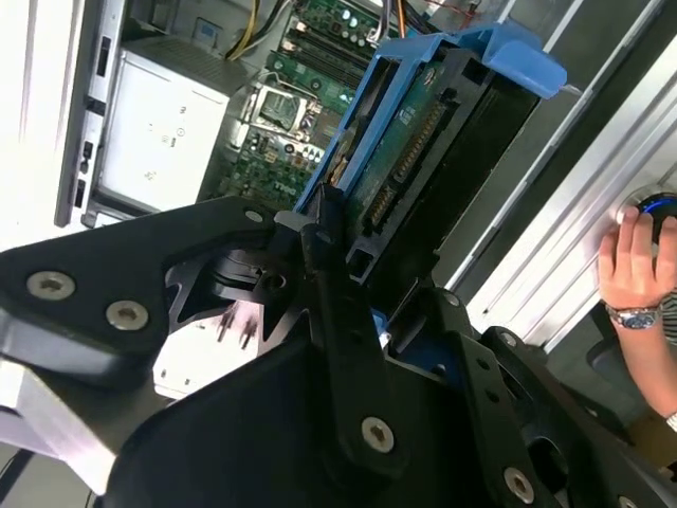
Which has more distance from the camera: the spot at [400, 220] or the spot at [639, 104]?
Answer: The spot at [639, 104]
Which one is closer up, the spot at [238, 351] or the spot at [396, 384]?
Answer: The spot at [396, 384]
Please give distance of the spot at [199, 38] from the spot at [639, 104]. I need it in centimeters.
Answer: 48.5cm
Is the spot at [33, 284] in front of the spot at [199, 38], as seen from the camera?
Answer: Yes
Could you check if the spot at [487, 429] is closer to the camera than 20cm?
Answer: Yes
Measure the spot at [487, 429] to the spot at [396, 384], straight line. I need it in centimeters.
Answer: 1.9cm
